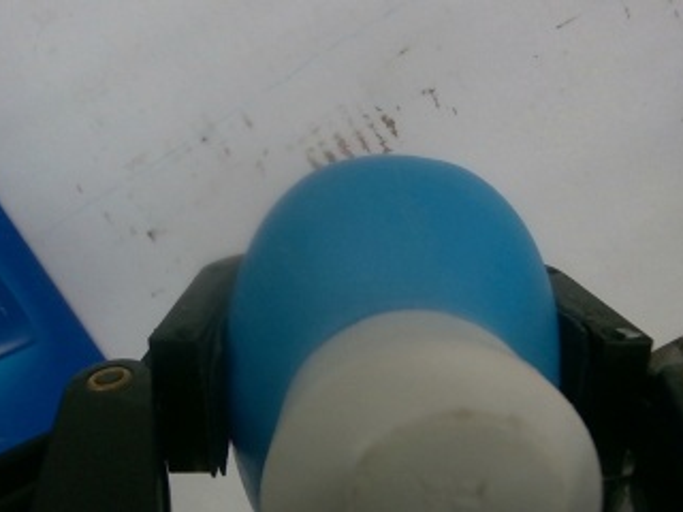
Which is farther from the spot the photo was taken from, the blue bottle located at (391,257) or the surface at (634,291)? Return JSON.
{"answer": "surface at (634,291)"}
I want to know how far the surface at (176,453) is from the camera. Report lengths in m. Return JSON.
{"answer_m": 0.078}
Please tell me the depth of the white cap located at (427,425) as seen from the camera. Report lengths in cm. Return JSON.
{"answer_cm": 5.5}
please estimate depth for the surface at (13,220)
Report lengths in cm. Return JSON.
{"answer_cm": 31.6}
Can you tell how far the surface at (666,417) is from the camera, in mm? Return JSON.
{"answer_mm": 70}
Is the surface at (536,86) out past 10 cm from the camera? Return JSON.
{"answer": true}
